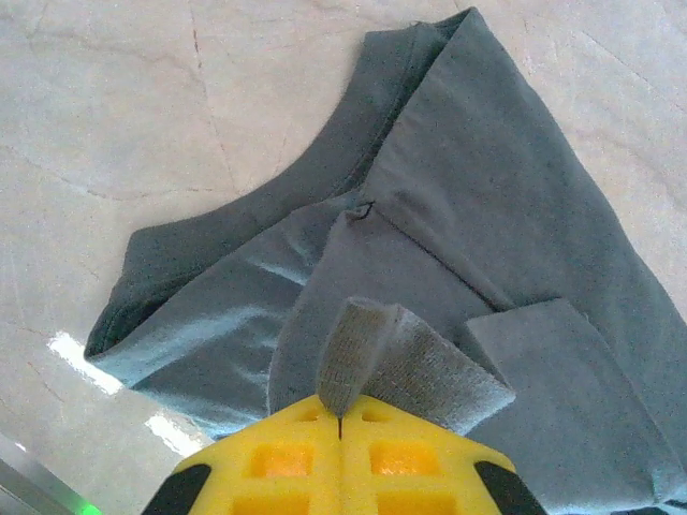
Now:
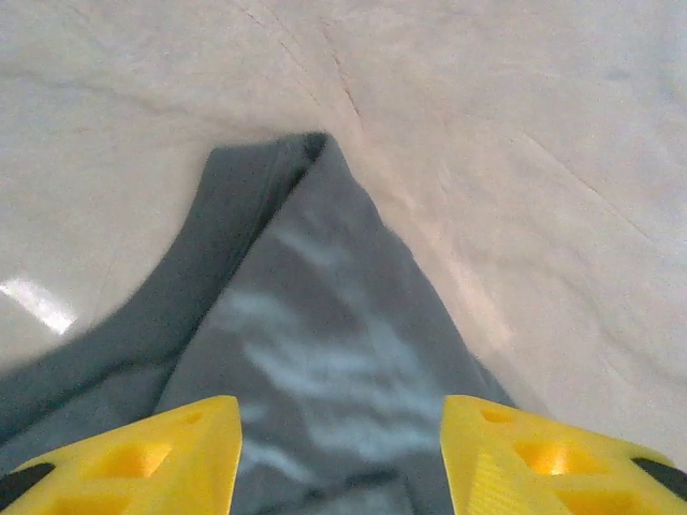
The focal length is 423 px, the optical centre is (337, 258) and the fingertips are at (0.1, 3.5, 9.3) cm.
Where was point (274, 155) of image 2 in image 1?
[414, 35]
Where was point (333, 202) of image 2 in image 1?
[477, 57]
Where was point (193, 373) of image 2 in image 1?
[362, 205]
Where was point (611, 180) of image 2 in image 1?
[653, 68]
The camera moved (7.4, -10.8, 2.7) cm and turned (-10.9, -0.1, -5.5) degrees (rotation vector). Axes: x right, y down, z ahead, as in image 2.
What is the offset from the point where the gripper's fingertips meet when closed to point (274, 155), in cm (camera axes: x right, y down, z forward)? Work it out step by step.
In image 1: (414, 35)
Lens distortion: small
Corrected for the turn = (414, 35) rotated by (10.9, 0.1, 5.5) degrees = (453, -71)
Shift in y = -71 - 155 = -226 px
Pixels from centre = -71 - 258 = -329 px
Depth = (focal length × move down - pixels from centre × move ahead) / shift = (423 × (-10.8) - (-329) × 2.7) / (-226) = (-4568.4 - (-888.3)) / (-226) = -3680.1 / (-226) = 16.3 cm
Right of the camera = (x - centre x) × depth / focal length = (274 - 337) × 16.3 / 423 = -2.4 cm
Down from the camera = (y - centre y) × depth / focal length = (155 - 258) × 16.3 / 423 = -4.0 cm
From the fingertips = (right, down, depth) - fingertips = (-2.4, -4.0, 16.3) - (0.1, 3.5, 9.3) = (-2.5, -7.5, 7.0) cm
Would closing now pinch that exact spot? no
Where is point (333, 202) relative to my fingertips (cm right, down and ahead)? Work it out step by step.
In image 1: (477, 57)
Lens distortion: small
Corrected for the turn = (477, 57) rotated by (10.9, 0.1, 5.5) degrees = (519, -36)
Shift in y = -36 - 202 = -238 px
Pixels from centre = -36 - 258 = -294 px
Depth = (focal length × move down - pixels from centre × move ahead) / shift = (423 × (-10.8) - (-294) × 2.7) / (-238) = (-4568.4 - (-793.8)) / (-238) = -3774.6 / (-238) = 15.9 cm
Right of the camera = (x - centre x) × depth / focal length = (333 - 337) × 15.9 / 423 = -0.2 cm
Down from the camera = (y - centre y) × depth / focal length = (202 - 258) × 15.9 / 423 = -2.1 cm
From the fingertips = (right, down, depth) - fingertips = (-0.2, -2.1, 15.9) - (0.1, 3.5, 9.3) = (-0.3, -5.6, 6.6) cm
Would closing now pinch that exact spot? no
